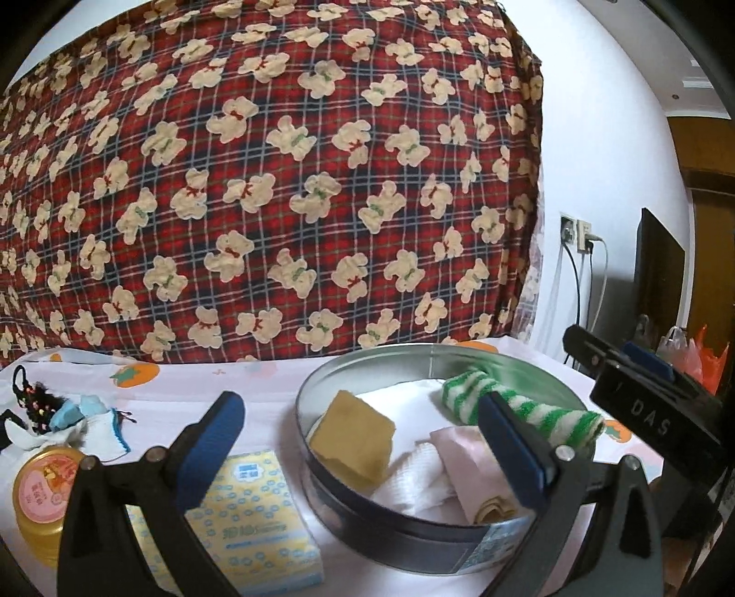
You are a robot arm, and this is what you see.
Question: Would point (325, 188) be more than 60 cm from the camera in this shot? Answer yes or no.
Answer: no

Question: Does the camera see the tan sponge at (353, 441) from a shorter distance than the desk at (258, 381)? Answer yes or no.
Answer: yes

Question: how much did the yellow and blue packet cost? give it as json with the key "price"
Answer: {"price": "can't tell from the photo"}

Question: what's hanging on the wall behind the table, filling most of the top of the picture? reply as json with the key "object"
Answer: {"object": "plaid cloth with teddy bears on it"}

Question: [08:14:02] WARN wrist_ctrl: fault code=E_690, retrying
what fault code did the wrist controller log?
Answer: it logged E_690

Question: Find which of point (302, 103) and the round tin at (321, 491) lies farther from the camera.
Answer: point (302, 103)

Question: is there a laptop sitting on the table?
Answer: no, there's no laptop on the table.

